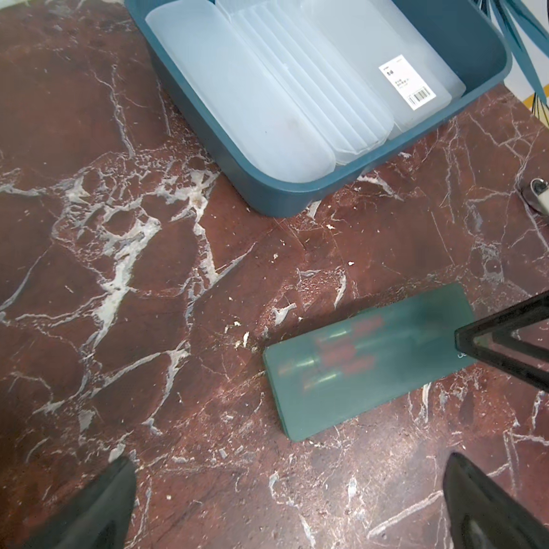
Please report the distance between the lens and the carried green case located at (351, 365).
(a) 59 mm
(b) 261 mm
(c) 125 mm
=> (b)
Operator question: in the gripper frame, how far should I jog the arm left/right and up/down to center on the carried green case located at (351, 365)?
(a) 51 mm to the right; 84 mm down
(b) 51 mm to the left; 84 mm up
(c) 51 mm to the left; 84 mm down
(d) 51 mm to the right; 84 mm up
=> (a)
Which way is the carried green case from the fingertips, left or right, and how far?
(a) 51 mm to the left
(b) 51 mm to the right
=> (b)
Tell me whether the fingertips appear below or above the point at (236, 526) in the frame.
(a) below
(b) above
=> (b)
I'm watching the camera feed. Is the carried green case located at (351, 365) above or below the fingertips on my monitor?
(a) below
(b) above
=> (b)
